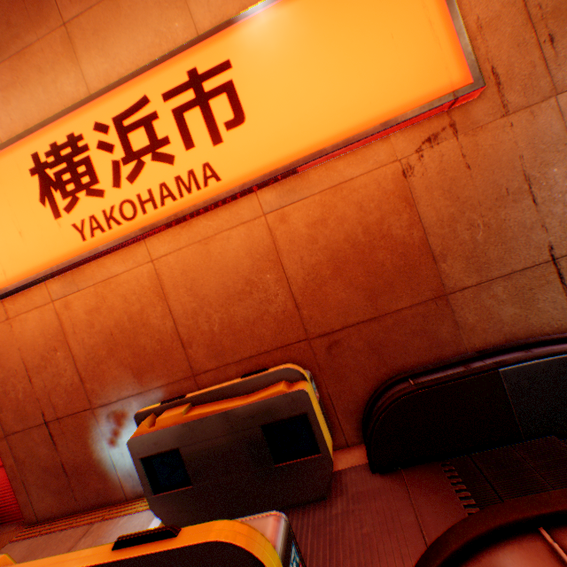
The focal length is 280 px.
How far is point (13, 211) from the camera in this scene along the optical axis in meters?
3.47

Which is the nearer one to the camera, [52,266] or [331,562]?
[331,562]

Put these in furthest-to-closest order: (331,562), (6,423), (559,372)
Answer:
(6,423) → (559,372) → (331,562)

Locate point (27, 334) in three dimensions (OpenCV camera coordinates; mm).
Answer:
(-3423, 682, 3797)

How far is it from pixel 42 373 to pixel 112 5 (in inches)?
183

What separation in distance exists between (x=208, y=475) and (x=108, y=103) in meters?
4.11

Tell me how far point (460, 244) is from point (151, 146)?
346cm

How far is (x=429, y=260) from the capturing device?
2.96 meters

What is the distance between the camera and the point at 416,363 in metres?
3.06

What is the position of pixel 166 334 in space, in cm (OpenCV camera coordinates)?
(-143, 63, 348)

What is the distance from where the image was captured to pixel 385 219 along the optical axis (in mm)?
3002

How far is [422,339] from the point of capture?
3.03 metres

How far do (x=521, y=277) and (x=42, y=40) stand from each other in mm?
6099

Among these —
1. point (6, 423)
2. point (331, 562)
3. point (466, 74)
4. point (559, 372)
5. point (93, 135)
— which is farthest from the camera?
point (6, 423)

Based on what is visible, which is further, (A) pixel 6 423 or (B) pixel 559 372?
(A) pixel 6 423

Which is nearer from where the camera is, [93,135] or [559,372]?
[559,372]

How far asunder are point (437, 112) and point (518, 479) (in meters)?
3.24

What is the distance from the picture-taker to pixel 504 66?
2738 millimetres

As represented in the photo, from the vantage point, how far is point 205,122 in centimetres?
303

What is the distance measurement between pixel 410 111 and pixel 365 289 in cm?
178

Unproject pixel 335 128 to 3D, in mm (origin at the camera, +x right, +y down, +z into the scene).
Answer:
(517, -1552, 2830)

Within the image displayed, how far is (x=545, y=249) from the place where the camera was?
9.17 feet

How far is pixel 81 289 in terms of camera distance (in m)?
3.62
